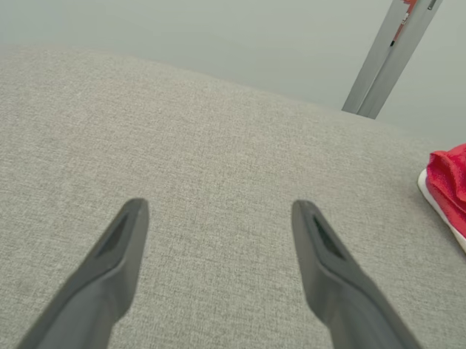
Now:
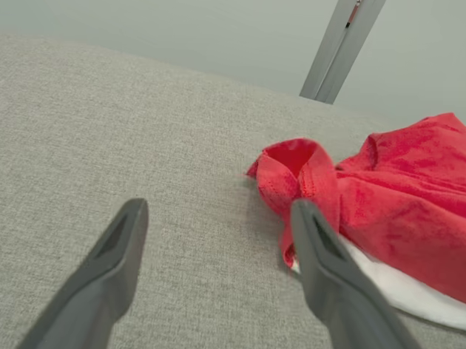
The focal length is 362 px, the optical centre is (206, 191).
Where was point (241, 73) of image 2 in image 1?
[283, 89]
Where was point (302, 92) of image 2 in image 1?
[344, 109]
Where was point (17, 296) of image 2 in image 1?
hidden
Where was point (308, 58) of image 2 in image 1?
[352, 75]
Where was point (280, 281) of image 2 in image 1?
hidden
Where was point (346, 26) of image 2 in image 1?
[391, 44]
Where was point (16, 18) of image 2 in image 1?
[71, 33]
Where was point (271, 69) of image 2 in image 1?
[314, 85]
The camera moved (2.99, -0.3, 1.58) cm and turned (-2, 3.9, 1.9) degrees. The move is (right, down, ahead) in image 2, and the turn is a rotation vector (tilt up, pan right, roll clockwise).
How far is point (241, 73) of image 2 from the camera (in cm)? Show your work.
Match in image 1: (283, 89)
Lens distortion: small
With the camera's turn undone = (283, 89) rotated by (2, -3.9, -1.9) degrees = (255, 74)
Disparity in x = 255 - 241 = 14 px
Pixels from centre = 255 - 206 = 49 px
Depth = (focal length * move right - pixels from centre * move ahead) / disparity = (362 * 2.99 - 49 * 1.58) / 14 = (1082.38 - 77.42) / 14 = 1004.96 / 14 = 71.8 cm
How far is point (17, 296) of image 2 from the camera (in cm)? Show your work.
Match in image 1: hidden, so can't triangulate
Estimated depth ~ 16.8 cm
